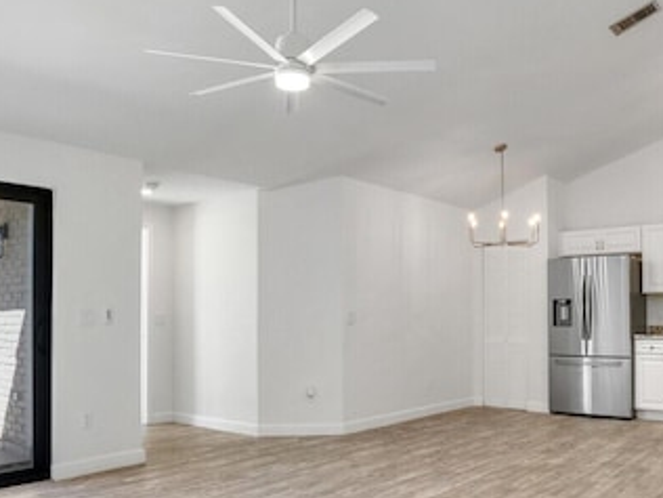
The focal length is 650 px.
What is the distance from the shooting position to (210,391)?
714cm

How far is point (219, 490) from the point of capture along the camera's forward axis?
4392 millimetres

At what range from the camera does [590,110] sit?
6.61 m

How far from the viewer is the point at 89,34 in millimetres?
3874

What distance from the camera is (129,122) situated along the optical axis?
498cm

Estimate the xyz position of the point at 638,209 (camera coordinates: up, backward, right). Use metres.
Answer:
(0.46, -8.06, 3.76)

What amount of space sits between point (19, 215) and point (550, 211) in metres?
6.00

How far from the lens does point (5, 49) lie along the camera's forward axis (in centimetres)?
388

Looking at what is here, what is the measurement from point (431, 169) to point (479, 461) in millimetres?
3266

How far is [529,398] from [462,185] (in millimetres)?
2782

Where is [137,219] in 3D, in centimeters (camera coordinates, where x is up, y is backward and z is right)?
(23, -557, -162)

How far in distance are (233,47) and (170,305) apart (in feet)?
14.0

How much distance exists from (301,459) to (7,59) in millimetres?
3587

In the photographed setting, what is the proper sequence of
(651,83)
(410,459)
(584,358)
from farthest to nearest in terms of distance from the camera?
(584,358) > (651,83) > (410,459)

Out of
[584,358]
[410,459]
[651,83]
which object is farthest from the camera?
[584,358]

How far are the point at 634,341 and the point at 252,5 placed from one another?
5.79m

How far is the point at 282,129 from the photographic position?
5.57m

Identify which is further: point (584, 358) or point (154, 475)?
point (584, 358)

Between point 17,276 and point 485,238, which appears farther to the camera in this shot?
point 485,238

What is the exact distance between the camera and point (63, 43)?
12.8 ft

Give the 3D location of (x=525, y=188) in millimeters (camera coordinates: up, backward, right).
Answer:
(743, -8397, 2466)

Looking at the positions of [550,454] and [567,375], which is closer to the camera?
[550,454]

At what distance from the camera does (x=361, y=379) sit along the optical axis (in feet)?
22.2
